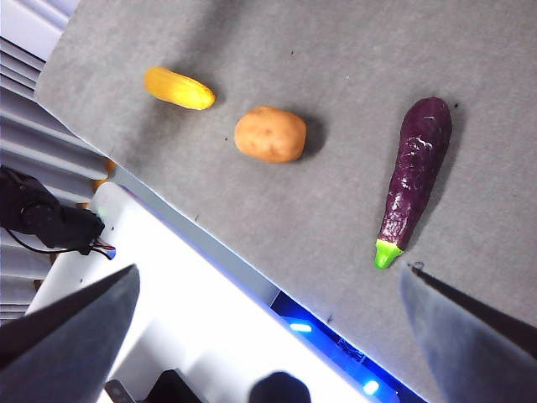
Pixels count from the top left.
Determine if the end effector, advanced 100 millimeters along its pointing direction, would still be short of the potato. (yes/no)

yes

what sideways move puts the gripper in line with the eggplant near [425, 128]? Report lengths in millimeters.

138 millimeters to the right

Distance from the jaw tips to the eggplant along the approach axis? Report lengths in millimeters.

231 millimeters

Using the camera on my hand, how far up or down is the eggplant from where I point? Report lengths in millimeters.

8 millimeters up

